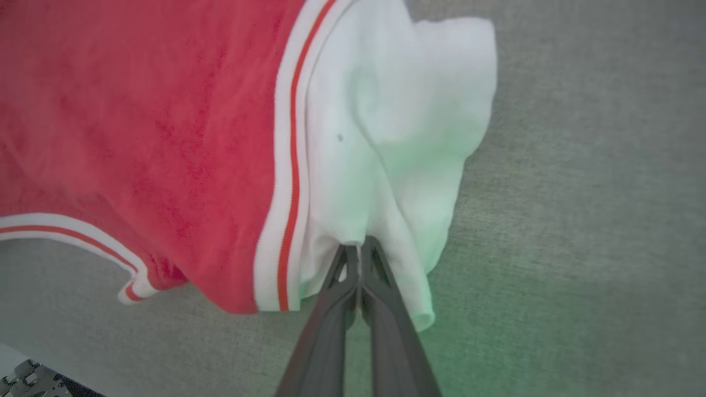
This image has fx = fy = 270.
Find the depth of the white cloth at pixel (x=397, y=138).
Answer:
That's 4.6 inches.
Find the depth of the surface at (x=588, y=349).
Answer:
That's 4.4 inches.
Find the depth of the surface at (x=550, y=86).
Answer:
That's 4.7 inches.
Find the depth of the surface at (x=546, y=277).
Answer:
That's 4.6 inches.
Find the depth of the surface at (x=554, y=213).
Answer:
That's 4.6 inches.
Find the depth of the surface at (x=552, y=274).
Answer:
That's 4.6 inches.
